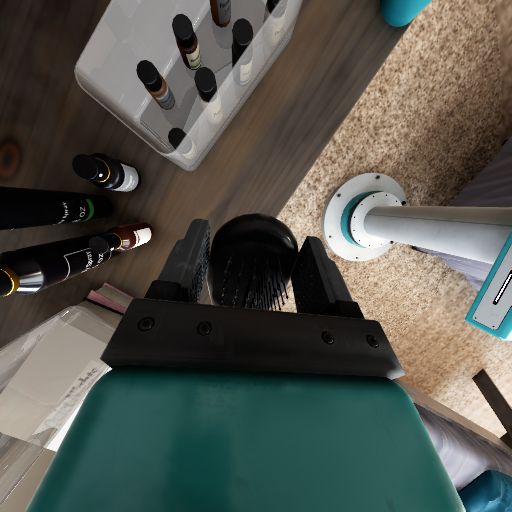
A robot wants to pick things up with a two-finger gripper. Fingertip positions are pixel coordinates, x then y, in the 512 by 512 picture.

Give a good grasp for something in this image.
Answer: [[145, 100], [172, 77]]

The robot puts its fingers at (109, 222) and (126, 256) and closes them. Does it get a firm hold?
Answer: Yes

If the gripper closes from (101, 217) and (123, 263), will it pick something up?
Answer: Yes

